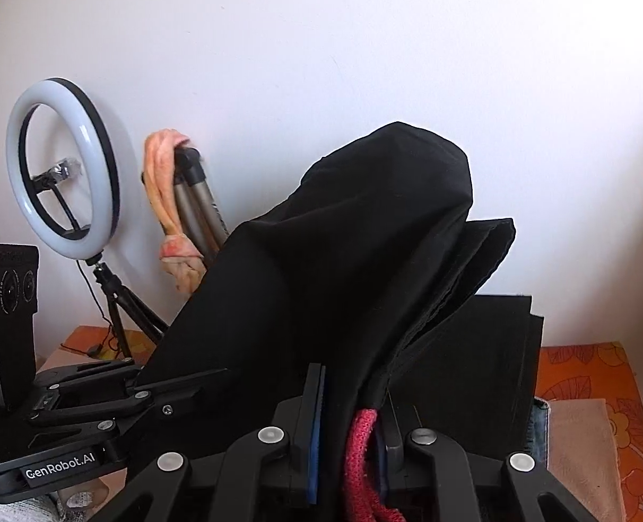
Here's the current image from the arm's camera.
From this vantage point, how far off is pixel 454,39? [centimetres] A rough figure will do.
21 centimetres
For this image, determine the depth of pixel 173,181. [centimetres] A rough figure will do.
28 centimetres
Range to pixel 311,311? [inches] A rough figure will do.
6 inches
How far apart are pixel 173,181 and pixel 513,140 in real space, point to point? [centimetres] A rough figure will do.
31 centimetres
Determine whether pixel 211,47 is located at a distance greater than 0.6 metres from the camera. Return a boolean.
false
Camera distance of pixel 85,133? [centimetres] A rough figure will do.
26 centimetres
